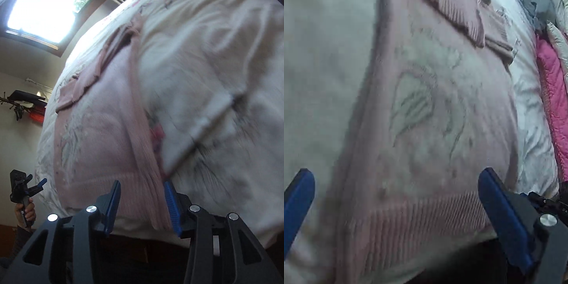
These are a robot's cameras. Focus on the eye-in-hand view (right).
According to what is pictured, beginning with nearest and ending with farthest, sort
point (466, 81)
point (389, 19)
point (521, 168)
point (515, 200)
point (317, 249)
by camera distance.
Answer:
point (515, 200)
point (317, 249)
point (389, 19)
point (466, 81)
point (521, 168)

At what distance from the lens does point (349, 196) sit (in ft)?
0.58

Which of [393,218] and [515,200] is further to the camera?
[393,218]

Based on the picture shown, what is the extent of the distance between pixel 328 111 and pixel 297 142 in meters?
0.03

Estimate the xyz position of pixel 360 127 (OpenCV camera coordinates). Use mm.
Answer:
(-50, -11, 180)

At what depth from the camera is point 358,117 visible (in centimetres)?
17.9

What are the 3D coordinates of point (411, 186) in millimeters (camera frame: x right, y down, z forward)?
(-15, 47, 255)

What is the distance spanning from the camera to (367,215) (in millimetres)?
199

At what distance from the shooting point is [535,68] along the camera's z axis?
88.9 centimetres

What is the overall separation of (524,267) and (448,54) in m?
0.31

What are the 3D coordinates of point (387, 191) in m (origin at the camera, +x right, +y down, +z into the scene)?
(-0.035, 0.047, 0.223)

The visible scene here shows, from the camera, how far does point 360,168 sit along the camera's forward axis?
0.18 metres

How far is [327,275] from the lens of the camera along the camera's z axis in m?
0.17

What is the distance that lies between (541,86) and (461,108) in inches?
33.13

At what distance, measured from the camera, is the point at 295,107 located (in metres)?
0.13

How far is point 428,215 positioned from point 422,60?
187 millimetres

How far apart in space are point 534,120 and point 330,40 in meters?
0.71

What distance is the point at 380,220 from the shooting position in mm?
218

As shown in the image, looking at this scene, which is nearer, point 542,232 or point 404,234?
point 542,232

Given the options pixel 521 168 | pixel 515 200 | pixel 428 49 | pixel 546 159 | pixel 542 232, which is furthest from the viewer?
pixel 546 159

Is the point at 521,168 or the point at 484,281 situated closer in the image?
the point at 484,281

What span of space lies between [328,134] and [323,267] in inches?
4.42

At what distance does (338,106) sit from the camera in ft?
0.53
